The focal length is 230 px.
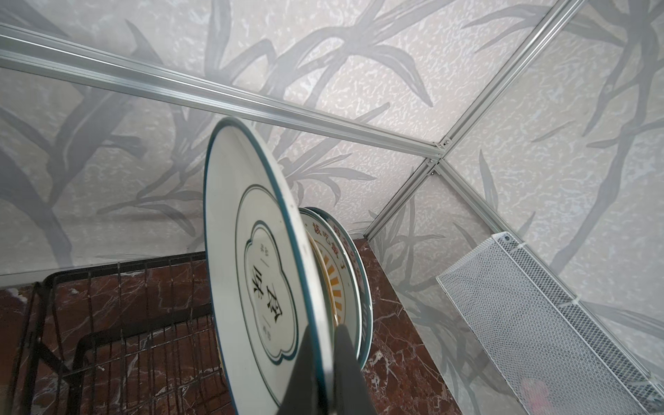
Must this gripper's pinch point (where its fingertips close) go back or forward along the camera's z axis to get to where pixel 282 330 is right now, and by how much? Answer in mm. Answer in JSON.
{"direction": "forward", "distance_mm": 49}

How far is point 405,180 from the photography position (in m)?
0.772

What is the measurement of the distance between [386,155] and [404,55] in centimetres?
24.5

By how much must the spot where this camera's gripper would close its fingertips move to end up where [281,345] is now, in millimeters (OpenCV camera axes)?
(-31, 32, 51)

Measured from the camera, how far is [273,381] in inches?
6.20

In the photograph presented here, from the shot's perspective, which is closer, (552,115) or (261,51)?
(261,51)

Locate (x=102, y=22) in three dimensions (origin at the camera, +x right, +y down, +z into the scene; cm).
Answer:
(-24.2, -18.3, 24.6)

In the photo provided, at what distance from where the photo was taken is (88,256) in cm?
45.3

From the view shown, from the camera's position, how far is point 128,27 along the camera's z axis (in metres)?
0.257

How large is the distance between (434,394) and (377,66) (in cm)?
75.0

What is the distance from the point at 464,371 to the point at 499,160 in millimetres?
558

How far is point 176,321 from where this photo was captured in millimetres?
451

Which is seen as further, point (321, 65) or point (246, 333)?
point (321, 65)

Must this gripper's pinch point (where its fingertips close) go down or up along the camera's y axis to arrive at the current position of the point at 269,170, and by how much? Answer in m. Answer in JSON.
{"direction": "up", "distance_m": 0.063}

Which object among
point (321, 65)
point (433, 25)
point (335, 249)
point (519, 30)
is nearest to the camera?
point (335, 249)

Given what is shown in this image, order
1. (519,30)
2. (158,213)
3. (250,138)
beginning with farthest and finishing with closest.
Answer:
1. (519,30)
2. (158,213)
3. (250,138)

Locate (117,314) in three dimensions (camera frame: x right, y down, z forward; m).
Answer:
(-0.392, 0.186, 0.426)

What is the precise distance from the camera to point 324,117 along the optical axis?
420 millimetres

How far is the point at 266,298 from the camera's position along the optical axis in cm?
15.8

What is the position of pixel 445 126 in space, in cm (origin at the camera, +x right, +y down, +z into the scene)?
(31.8, -20.6, 64.3)

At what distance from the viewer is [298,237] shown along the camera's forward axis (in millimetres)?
72

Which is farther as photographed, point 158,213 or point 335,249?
point 158,213

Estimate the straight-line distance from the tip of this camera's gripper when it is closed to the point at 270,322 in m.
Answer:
0.077

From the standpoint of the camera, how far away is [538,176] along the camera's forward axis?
530 millimetres

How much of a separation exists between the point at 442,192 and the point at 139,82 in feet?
2.366

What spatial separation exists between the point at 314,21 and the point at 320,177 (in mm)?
312

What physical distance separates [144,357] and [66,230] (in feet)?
0.805
